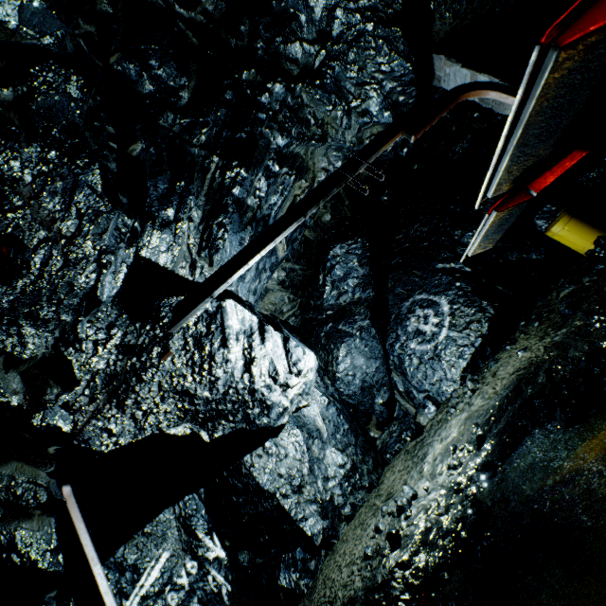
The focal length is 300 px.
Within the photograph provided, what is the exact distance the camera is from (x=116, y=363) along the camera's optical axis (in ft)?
9.57

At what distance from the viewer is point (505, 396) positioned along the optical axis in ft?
18.8

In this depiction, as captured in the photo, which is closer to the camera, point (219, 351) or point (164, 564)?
point (219, 351)

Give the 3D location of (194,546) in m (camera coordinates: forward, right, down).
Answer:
(5.92, -2.12, 4.76)

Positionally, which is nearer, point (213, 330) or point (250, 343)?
point (213, 330)

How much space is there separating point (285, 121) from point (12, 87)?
4614 mm

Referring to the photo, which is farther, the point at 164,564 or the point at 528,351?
the point at 528,351

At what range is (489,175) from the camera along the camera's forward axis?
211cm

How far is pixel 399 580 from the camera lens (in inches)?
162

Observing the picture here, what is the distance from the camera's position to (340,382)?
9.80 meters

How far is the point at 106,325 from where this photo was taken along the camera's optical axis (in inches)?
112

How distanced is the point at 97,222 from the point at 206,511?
675cm

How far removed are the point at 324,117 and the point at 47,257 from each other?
18.2 feet

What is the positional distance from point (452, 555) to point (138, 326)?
4876mm

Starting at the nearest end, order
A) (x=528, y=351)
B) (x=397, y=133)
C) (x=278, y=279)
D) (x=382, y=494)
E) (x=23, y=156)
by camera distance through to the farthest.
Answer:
(x=23, y=156), (x=397, y=133), (x=528, y=351), (x=382, y=494), (x=278, y=279)

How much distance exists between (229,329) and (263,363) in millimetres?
1132

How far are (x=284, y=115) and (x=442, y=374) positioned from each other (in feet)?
25.9

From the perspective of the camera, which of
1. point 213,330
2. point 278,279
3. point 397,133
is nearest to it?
point 213,330

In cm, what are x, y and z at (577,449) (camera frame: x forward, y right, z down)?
(358, 324, 173)

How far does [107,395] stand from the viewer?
2.81 metres

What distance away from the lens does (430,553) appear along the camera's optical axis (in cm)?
421

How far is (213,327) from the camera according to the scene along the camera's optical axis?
13.5 ft

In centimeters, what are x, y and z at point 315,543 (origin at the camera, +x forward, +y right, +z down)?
(650, 27, 515)
